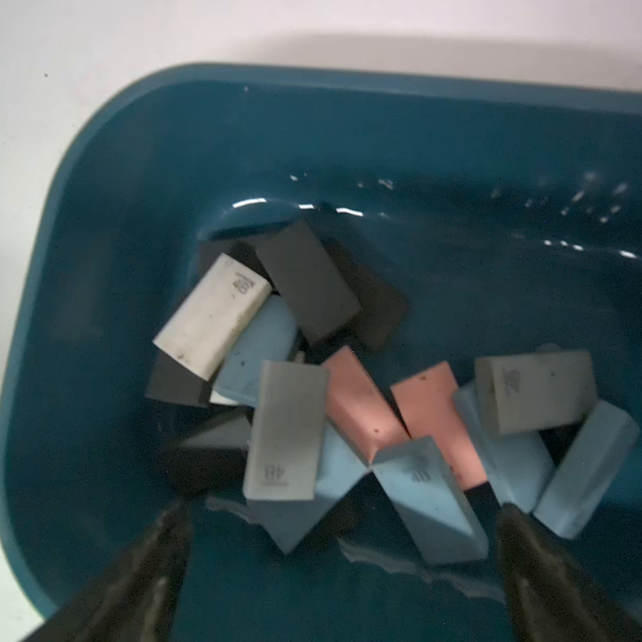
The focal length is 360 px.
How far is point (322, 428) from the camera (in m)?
0.133
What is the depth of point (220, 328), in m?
0.143
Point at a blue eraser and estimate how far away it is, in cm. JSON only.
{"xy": [409, 466], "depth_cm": 13.0}
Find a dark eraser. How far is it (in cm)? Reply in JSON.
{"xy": [323, 304], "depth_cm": 14.3}
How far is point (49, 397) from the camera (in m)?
0.124
